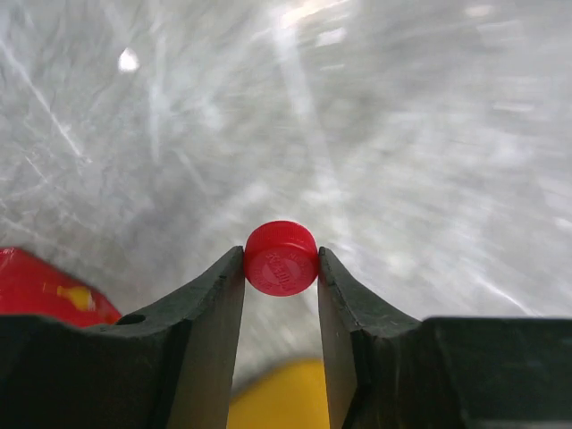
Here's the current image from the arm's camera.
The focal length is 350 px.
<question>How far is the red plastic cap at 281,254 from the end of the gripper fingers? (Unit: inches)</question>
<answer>approx. 0.5 in</answer>
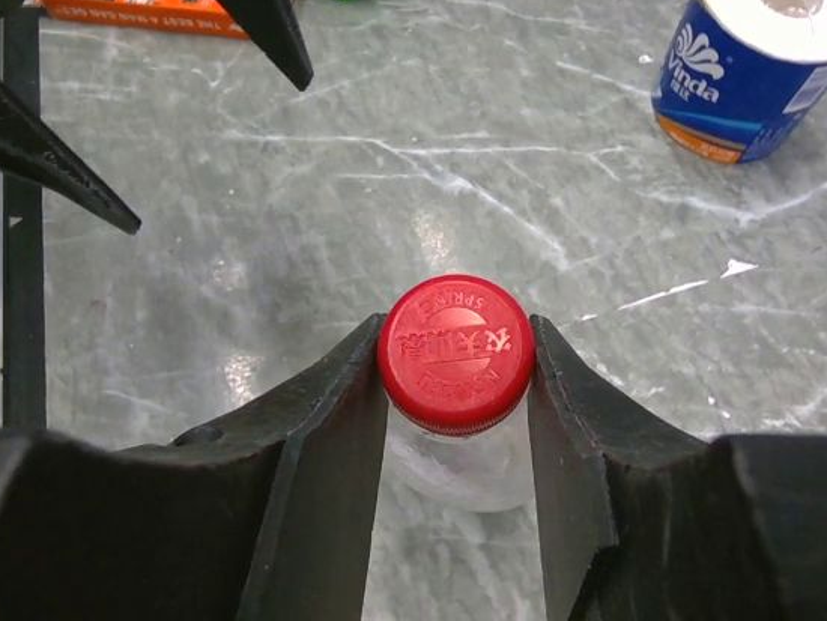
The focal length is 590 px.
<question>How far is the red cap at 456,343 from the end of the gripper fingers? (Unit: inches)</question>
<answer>approx. 0.9 in</answer>
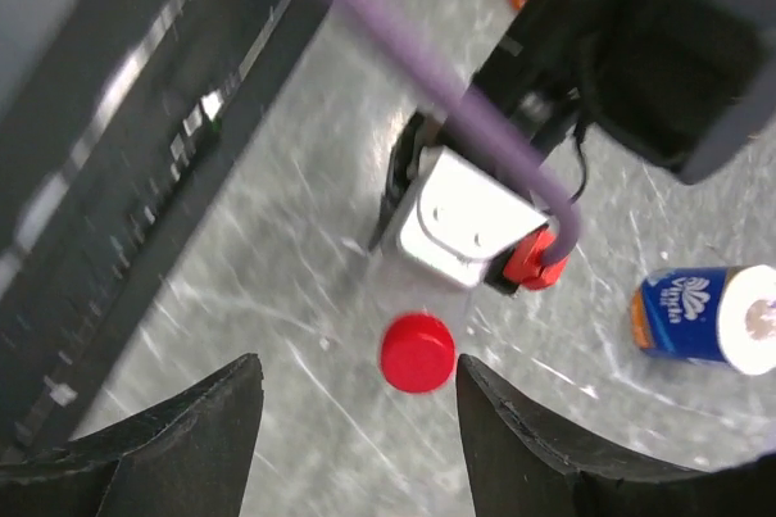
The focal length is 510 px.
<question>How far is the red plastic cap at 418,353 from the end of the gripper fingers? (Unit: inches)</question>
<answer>approx. 2.1 in</answer>
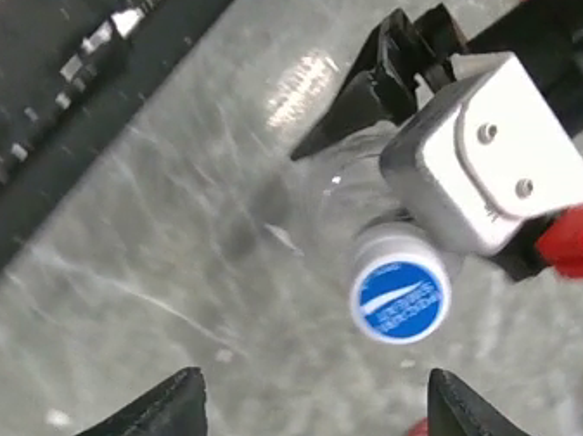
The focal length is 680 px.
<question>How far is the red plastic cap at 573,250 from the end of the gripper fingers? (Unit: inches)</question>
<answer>approx. 3.3 in</answer>
